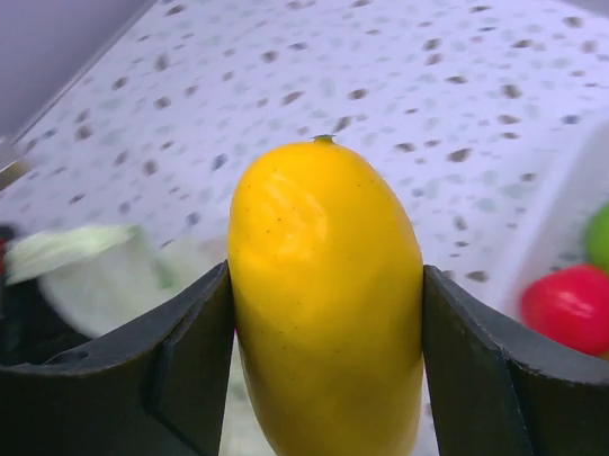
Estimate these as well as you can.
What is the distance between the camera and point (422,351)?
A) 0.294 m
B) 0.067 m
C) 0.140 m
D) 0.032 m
C
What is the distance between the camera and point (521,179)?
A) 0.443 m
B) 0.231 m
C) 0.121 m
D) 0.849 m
A
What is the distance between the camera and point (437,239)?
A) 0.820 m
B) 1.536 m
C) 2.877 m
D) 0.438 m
D
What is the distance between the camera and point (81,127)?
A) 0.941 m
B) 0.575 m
B
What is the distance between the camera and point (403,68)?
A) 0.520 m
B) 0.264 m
A
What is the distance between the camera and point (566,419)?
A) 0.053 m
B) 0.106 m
A
